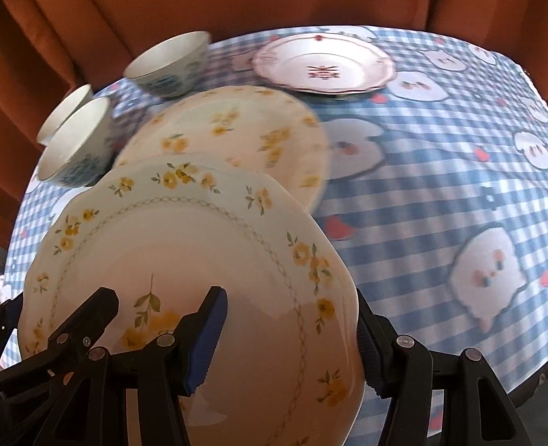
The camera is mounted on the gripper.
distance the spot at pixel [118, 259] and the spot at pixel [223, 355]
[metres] 0.087
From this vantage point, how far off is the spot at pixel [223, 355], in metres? 0.107
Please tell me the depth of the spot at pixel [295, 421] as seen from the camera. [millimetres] 79
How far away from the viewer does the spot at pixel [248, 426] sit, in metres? 0.087
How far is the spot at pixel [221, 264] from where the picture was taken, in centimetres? 12.0
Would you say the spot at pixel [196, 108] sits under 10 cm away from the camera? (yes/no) No
